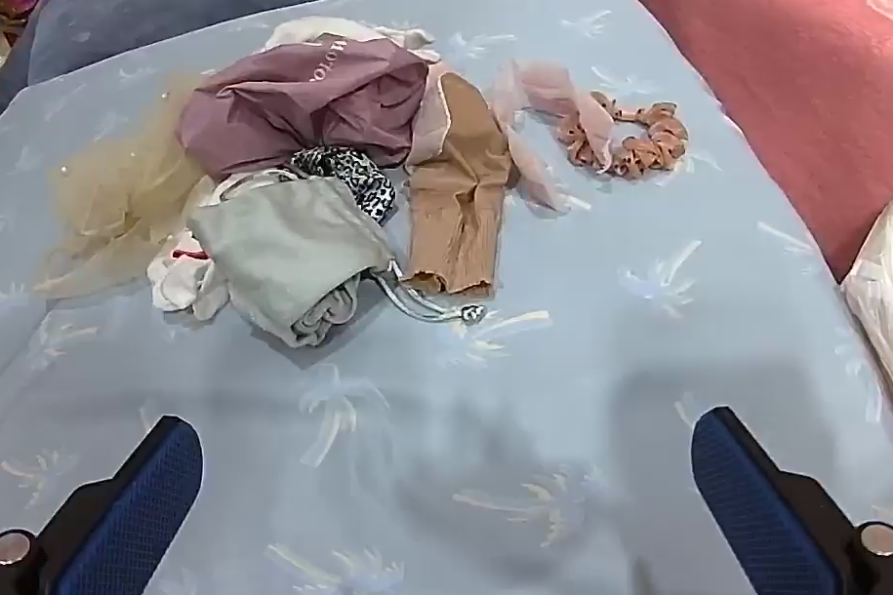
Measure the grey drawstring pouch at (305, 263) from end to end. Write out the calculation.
Physical size ≈ 7.7 cm
Edges: (261, 186), (339, 323)
Apparent size = sqrt((339 - 261)^2 + (323 - 186)^2) = 158 px
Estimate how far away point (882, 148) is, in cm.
38.0
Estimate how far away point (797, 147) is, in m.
0.466
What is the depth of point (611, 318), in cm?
27.3
